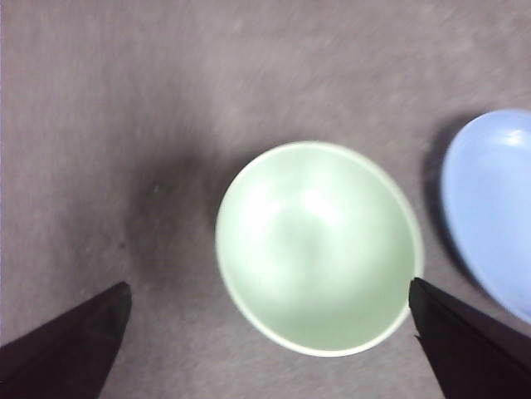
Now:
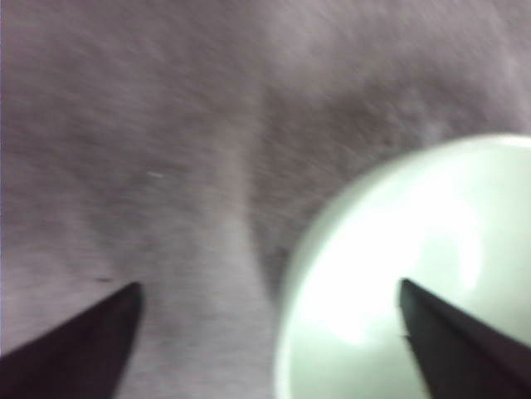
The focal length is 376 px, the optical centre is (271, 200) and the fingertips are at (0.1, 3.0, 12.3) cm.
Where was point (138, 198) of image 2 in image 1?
[144, 200]
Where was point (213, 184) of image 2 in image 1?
[187, 195]
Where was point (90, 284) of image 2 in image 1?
[115, 248]
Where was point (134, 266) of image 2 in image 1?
[140, 237]
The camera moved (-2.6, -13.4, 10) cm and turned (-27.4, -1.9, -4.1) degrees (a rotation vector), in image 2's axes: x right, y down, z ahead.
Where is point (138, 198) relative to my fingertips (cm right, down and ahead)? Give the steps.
Match in image 1: (144, 200)
Lens distortion: small
Without the rotation = (144, 200) rotated by (27.4, 1.9, 4.1) degrees = (150, -4)
Shift in y = -4 − 198 = -202 px
Pixels from centre = -4 − 200 = -204 px
Depth = (focal length × move down − pixels from centre × move ahead) / shift = (376 × (-13.4) − (-204) × 10) / (-202) = (-5038.4 − (-2040)) / (-202) = -2998.4 / (-202) = 14.8 cm
Right of the camera = (x − centre x) × depth / focal length = (138 − 271) × 14.8 / 376 = -5.2 cm
Down from the camera = (y − centre y) × depth / focal length = (198 − 200) × 14.8 / 376 = -0.1 cm
Offset = (right, down, depth) − fingertips = (-5.2, -0.1, 14.8) − (0.1, 3.0, 12.3) = (-5.3, -3.1, 2.5) cm
Between the fingers? no
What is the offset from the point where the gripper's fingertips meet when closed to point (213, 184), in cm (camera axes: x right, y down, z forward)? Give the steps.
Match in image 1: (187, 195)
Lens distortion: small
Without the rotation = (187, 195) rotated by (27.4, 1.9, 4.1) degrees = (197, -7)
Shift in y = -7 − 184 = -191 px
Pixels from centre = -7 − 200 = -207 px
Depth = (focal length × move down − pixels from centre × move ahead) / shift = (376 × (-13.4) − (-207) × 10) / (-191) = (-5038.4 − (-2070)) / (-191) = -2968.4 / (-191) = 15.5 cm
Right of the camera = (x − centre x) × depth / focal length = (213 − 271) × 15.5 / 376 = -2.4 cm
Down from the camera = (y − centre y) × depth / focal length = (184 − 200) × 15.5 / 376 = -0.7 cm
Offset = (right, down, depth) − fingertips = (-2.4, -0.7, 15.5) − (0.1, 3.0, 12.3) = (-2.5, -3.7, 3.2) cm
Between the fingers? no
